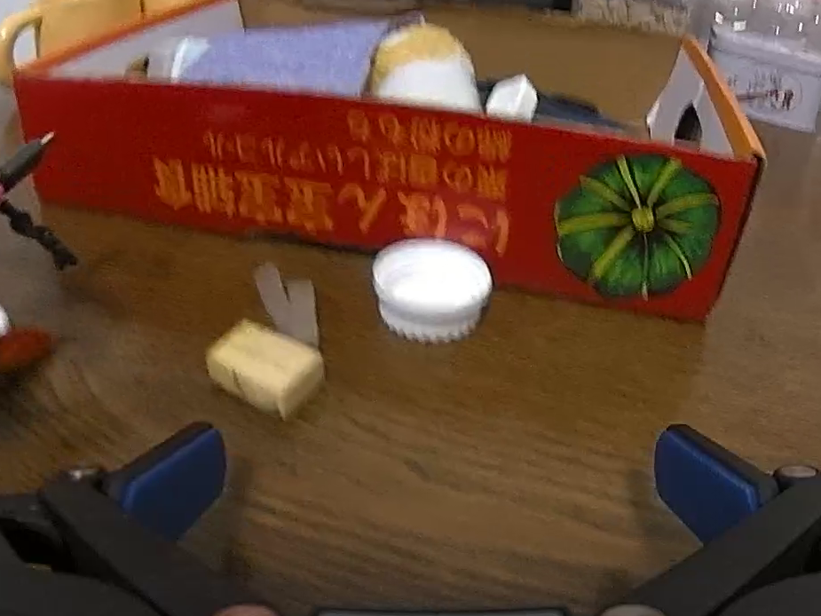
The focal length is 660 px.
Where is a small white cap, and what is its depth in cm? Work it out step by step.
Position in the image: (433, 288)
Opposite edges: (375, 291), (491, 291)
Span in pixels = 491 - 375 = 116 px
True span ≈ 3.9 cm
Distance from the camera = focal length · true span / span in pixels = 660 · 3.9 / 116 = 22.2 cm
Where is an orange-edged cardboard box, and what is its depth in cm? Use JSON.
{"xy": [635, 219], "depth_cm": 22.4}
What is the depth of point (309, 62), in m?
0.313
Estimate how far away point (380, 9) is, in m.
0.424
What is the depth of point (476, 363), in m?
0.217
